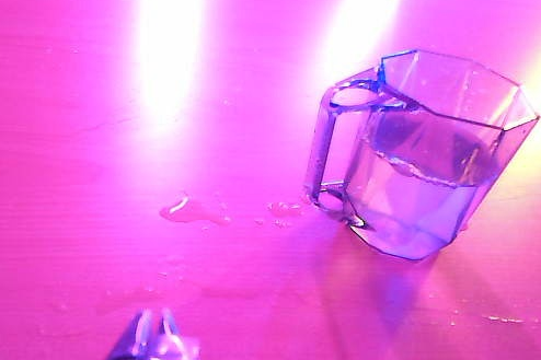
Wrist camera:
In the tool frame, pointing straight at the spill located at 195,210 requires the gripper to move down.
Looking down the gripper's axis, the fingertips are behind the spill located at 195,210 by 18.3 centimetres.
